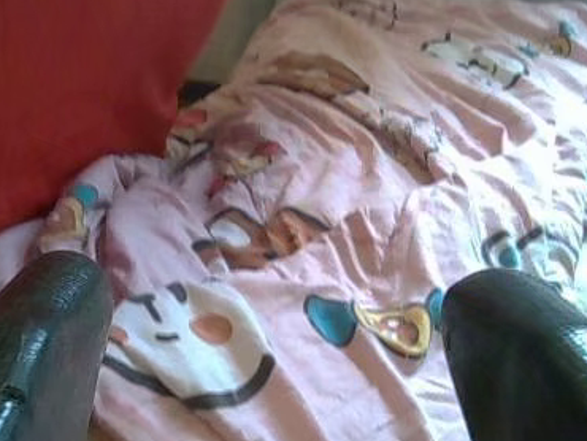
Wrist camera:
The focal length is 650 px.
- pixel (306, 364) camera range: 46.2 centimeters.
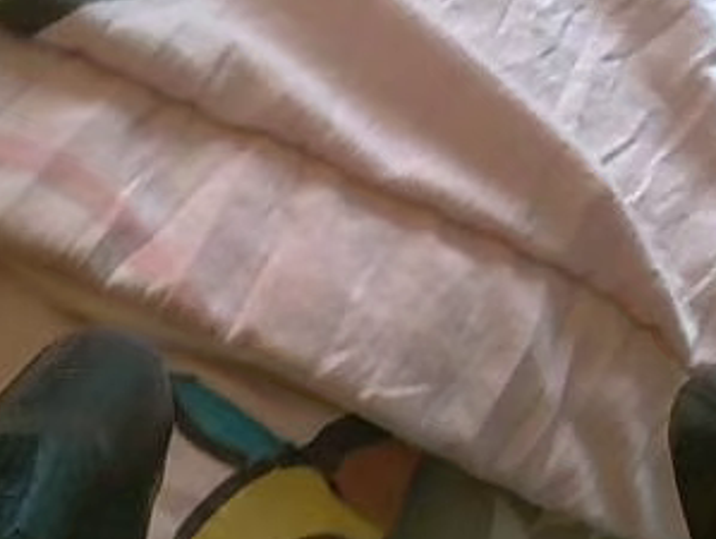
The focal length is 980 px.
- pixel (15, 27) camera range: 21.6 centimeters.
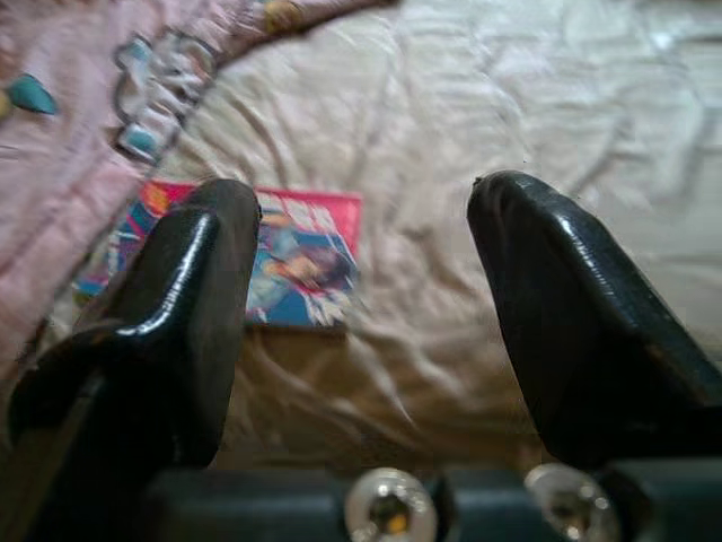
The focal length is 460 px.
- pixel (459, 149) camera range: 50.9 centimeters.
